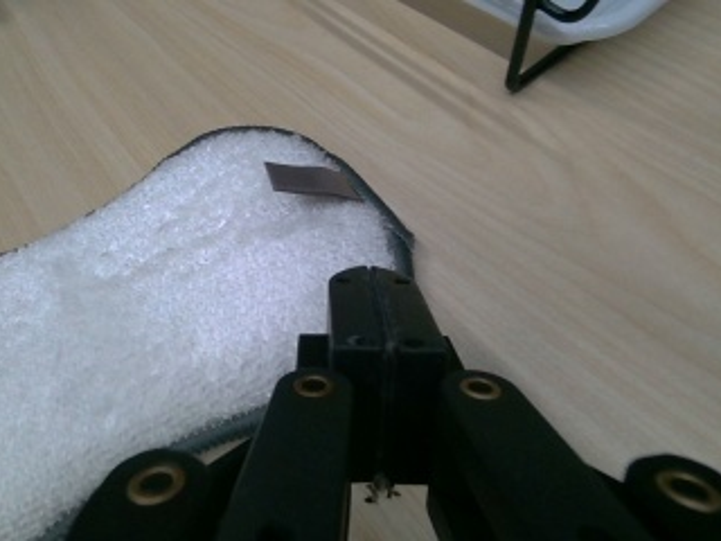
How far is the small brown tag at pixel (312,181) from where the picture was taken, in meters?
Looks like 0.155 meters.
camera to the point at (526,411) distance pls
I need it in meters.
0.067 meters or so.
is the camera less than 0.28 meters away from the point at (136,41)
yes
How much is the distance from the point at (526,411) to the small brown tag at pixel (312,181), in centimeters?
They're about 10.6 centimeters apart.
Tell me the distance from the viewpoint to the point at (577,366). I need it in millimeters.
The point at (577,366) sits about 129 millimeters away.
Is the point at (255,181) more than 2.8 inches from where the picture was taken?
yes
